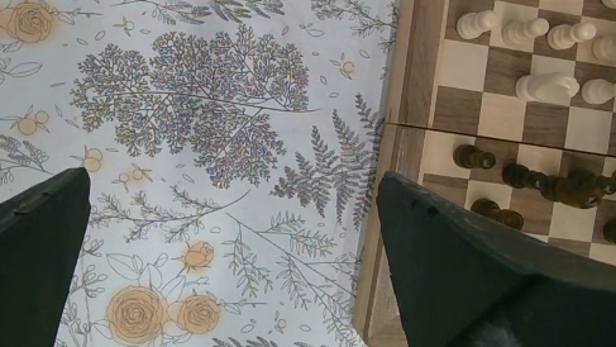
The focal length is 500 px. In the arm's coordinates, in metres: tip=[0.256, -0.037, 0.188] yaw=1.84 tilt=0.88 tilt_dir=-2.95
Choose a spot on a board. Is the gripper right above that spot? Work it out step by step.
Board: pixel (406, 124)
Spot straight below the gripper: (209, 147)
Error right in the picture ~ 0.124 m
Error up in the picture ~ 0.017 m
Picture right, in the arm's axes = (cos(yaw), sin(yaw)) = (cos(1.84), sin(1.84)) = (-0.266, 0.964)
Picture up, in the arm's axes = (-sin(yaw), cos(yaw)) = (-0.964, -0.266)
Move = error right * picture right + error up * picture up = 0.124 * (-0.266, 0.964) + 0.017 * (-0.964, -0.266) = (-0.049, 0.115) m
Goal = tip + move = (0.256, -0.037) + (-0.049, 0.115) = (0.207, 0.078) m
Length of the move = sqrt((-0.049)**2 + 0.115**2) = 0.125 m
Lined up (within 0.02 m)? 0.125 >= 0.02, so no
